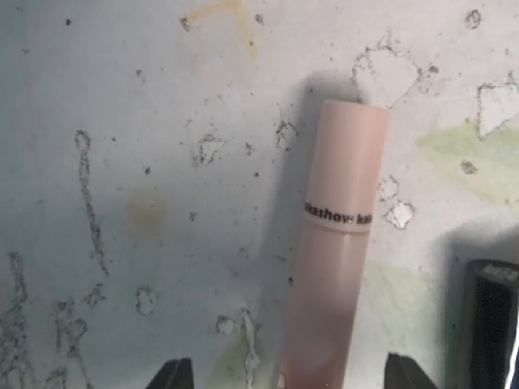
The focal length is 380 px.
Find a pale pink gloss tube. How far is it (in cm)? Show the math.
Position in the image: (336, 224)
Endpoints: (293, 276), (359, 287)
Size in pixels = sqrt((359 - 293)^2 + (287 - 276)^2) = 67 px
Physical size ≈ 1.8 cm
Depth = focal length * physical size / size in pixels = 380 * 1.8 / 67 = 10.2 cm
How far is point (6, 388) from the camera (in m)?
0.119
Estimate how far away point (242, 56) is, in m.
0.111
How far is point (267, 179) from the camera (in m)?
0.115
